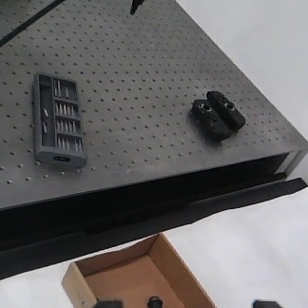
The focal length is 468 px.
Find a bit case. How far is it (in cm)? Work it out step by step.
Pixel: (56, 118)
Opposite edges: (34, 122), (81, 120)
Size in pixels = sqrt((81 - 34)^2 + (122 - 120)^2) = 47 px
Real size: about 6.6 cm
Depth = focal length * real size / size in pixels = 468 * 6.6 / 47 = 65.7 cm
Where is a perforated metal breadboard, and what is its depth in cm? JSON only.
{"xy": [125, 106], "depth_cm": 79.7}
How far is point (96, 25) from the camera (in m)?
0.926
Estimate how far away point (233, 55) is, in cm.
108.4
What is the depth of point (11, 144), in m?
0.632
